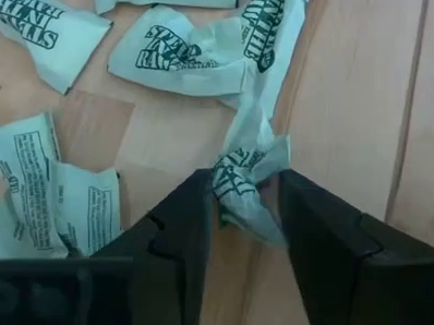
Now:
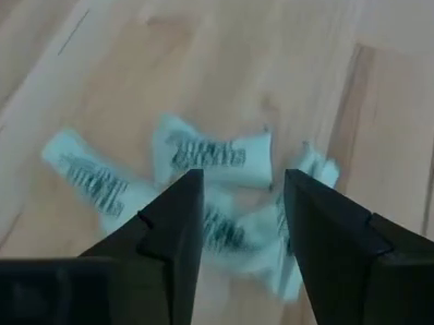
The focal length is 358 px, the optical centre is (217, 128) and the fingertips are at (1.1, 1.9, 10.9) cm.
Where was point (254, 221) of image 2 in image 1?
[213, 37]
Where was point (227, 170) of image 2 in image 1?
out of view
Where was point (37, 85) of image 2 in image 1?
out of view
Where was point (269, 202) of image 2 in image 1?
[234, 15]
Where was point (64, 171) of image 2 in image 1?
out of view
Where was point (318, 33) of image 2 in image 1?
out of view
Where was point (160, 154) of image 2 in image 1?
out of view
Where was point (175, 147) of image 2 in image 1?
out of view
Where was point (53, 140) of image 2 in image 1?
out of view
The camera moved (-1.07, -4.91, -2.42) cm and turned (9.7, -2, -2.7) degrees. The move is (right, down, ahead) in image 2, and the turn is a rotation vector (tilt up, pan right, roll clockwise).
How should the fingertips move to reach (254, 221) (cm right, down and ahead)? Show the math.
In image 1: (213, 37)
Lens distortion: small
Corrected for the turn = (213, 37) rotated by (-9.7, 2, 2.7) degrees = (228, 100)
Shift in y = 100 - 221 = -121 px
Pixels from centre = 100 - 128 = -28 px
Depth = (focal length · move down - pixels from centre · move ahead) / shift = (358 · (-4.91) - (-28) · (-2.42)) / (-121) = (-1757.78 - 67.76) / (-121) = -1825.54 / (-121) = 15.1 cm
Right of the camera = (x - centre x) · depth / focal length = (254 - 217) · 15.1 / 358 = 1.6 cm
Down from the camera = (y - centre y) · depth / focal length = (221 - 128) · 15.1 / 358 = 3.9 cm
From the fingertips = (right, down, depth) - fingertips = (1.6, 3.9, 15.1) - (1.1, 1.9, 10.9) = (0.5, 2.0, 4.2) cm
Between the fingers? no
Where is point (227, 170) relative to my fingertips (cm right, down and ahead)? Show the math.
In image 1: out of view, so can't triangulate
Estimated depth ≈ 16.0 cm
Right of the camera = (x - centre x) · depth / focal length = (227 - 217) · 16.0 / 358 = 0.4 cm
Down from the camera = (y - centre y) · depth / focal length = (170 - 128) · 16.0 / 358 = 1.9 cm
From the fingertips = (right, down, depth) - fingertips = (0.4, 1.9, 16.0) - (1.1, 1.9, 10.9) = (-0.7, 0.0, 5.1) cm
Between the fingers? no
